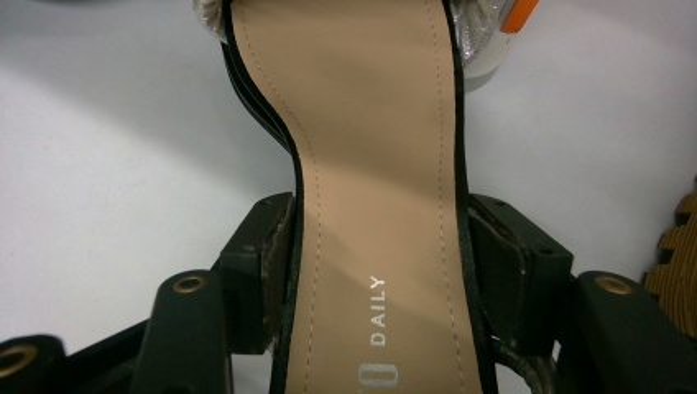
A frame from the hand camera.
can see the sandal ... yep
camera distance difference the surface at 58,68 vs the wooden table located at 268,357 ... not in this picture
